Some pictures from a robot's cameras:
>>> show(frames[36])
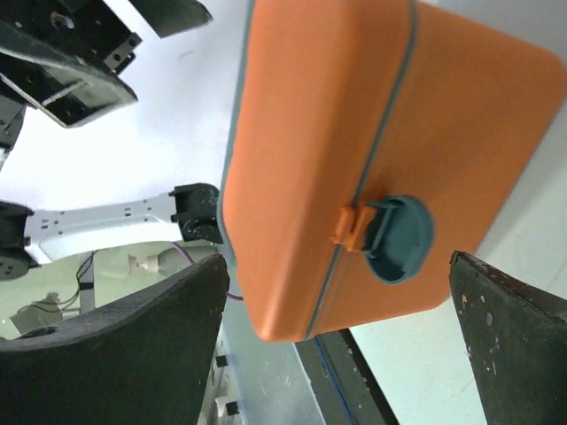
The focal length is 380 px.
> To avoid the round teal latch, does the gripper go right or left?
left
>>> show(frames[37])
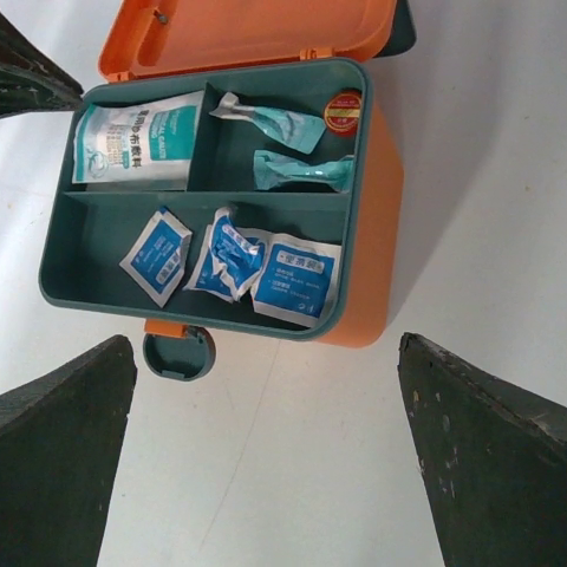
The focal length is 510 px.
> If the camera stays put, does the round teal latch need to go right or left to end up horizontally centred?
right
